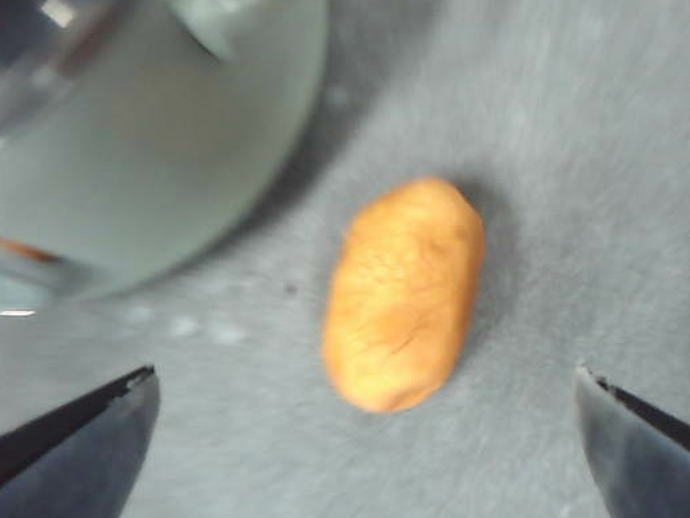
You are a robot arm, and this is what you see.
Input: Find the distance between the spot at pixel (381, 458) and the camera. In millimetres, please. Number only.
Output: 251
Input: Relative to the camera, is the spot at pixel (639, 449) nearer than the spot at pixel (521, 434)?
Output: yep
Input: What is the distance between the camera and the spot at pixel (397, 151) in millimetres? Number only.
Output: 284
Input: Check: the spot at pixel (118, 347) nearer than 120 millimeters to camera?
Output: nope
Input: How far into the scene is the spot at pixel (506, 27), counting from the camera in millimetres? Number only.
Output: 284
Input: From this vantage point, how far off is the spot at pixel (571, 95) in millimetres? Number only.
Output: 267
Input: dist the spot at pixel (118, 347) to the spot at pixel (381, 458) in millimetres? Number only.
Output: 139
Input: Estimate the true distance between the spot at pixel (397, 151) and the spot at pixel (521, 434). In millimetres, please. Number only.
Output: 138
